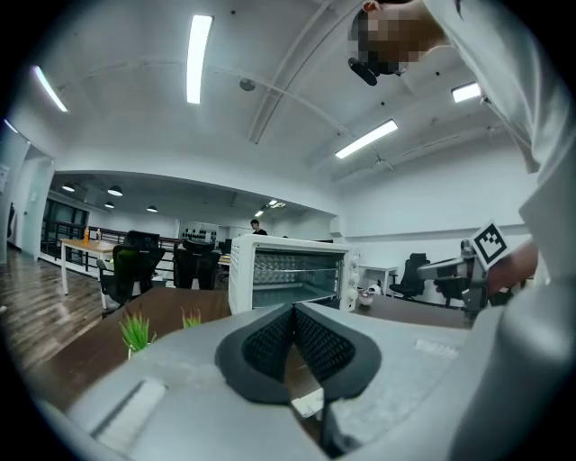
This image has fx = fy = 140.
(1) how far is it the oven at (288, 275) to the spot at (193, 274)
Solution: That's roughly 140cm.
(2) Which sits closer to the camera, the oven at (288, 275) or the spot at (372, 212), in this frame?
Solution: That's the oven at (288, 275).
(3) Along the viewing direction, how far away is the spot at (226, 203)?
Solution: Its depth is about 432cm.
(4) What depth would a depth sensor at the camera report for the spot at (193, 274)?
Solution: Roughly 137cm.
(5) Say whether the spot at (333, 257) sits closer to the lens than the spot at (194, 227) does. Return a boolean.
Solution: true
